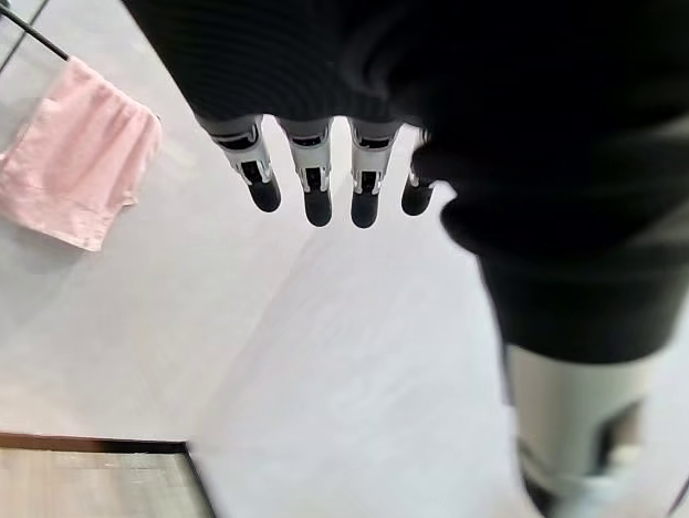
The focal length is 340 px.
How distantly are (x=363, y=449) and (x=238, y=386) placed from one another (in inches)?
17.49

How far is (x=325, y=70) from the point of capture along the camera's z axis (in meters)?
0.070

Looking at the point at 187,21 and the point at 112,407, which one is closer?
the point at 187,21

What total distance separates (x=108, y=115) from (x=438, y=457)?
0.887 m

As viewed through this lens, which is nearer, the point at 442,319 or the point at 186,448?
the point at 442,319

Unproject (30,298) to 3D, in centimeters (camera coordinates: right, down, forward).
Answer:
(-62.9, 8.0, 70.5)

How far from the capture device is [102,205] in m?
0.727

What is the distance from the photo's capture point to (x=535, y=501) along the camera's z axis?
0.099m

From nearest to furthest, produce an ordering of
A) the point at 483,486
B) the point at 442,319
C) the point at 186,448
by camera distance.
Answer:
the point at 483,486
the point at 442,319
the point at 186,448

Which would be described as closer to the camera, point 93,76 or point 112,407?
point 93,76

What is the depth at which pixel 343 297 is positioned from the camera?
929 mm

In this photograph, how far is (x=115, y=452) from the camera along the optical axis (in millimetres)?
888

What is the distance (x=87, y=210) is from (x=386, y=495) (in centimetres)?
80.1

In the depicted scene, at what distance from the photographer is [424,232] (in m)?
0.887

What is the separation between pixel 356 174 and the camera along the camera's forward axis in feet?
0.511

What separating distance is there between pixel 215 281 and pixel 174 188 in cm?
25.9

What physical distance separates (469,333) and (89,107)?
33.13 inches

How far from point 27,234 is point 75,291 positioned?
14.4 cm

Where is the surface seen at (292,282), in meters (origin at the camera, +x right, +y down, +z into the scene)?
(-0.160, 0.074, 1.070)

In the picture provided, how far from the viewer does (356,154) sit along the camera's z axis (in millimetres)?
144

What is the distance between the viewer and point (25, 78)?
606 millimetres

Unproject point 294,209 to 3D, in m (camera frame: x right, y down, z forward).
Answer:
(-0.147, -0.144, 1.035)

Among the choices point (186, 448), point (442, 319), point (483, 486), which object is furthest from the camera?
point (186, 448)
